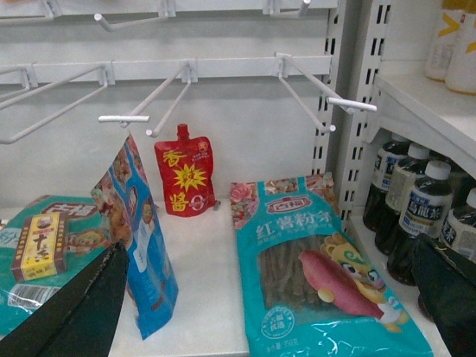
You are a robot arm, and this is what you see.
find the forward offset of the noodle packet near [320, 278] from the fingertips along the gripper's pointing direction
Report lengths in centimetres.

Approx. 24.4 centimetres.

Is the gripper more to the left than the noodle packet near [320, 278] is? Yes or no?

Yes.

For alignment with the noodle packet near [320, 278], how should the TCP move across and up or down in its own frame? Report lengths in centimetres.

Right 10.3 centimetres; down 27.2 centimetres.

